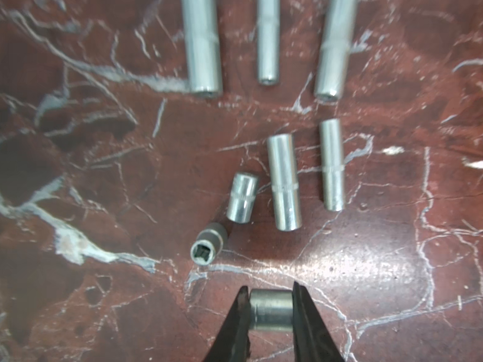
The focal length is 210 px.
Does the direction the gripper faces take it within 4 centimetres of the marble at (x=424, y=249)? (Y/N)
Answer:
N.
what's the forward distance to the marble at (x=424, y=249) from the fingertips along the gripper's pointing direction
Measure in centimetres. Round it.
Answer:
To be level with the marble at (x=424, y=249), the gripper must still advance 3 centimetres.
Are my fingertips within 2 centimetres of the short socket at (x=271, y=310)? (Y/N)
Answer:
Y.
